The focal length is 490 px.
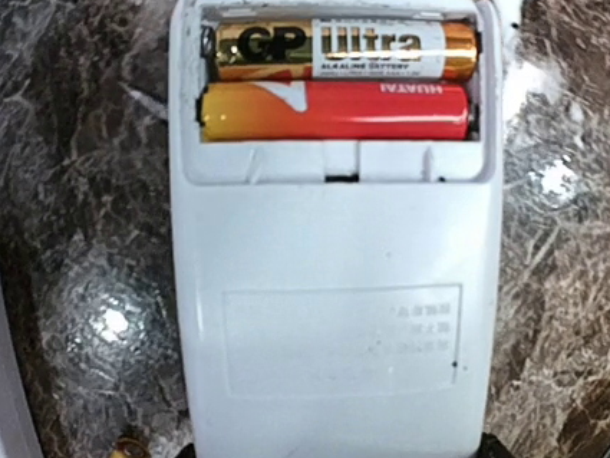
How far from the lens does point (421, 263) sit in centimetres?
7.4

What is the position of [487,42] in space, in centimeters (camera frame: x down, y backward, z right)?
(-3.1, -7.4, 3.0)

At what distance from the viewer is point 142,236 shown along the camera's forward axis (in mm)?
114

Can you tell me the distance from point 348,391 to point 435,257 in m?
0.026

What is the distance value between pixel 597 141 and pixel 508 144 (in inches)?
1.13

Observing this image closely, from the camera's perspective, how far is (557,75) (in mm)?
113

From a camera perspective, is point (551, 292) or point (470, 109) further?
point (551, 292)

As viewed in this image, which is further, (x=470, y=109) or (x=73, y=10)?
(x=73, y=10)

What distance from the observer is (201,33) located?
0.074 metres

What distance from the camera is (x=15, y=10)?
0.338ft

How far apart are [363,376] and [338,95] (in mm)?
44

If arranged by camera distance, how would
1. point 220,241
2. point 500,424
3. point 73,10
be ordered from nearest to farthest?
point 220,241
point 73,10
point 500,424

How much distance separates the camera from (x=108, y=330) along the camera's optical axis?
11.8 cm

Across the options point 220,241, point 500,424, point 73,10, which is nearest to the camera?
point 220,241

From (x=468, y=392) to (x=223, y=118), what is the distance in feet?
0.198

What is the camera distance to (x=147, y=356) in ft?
0.391

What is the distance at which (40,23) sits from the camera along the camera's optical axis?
104 millimetres

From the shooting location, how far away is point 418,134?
7.4cm

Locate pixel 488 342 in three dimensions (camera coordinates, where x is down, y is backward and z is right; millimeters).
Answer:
(19, -77, 31)

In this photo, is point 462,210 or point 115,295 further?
point 115,295

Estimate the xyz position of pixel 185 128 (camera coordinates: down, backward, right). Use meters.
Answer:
(-0.015, -0.072, -0.018)

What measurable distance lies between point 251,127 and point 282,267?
2.2cm

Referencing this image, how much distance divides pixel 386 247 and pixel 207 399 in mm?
38
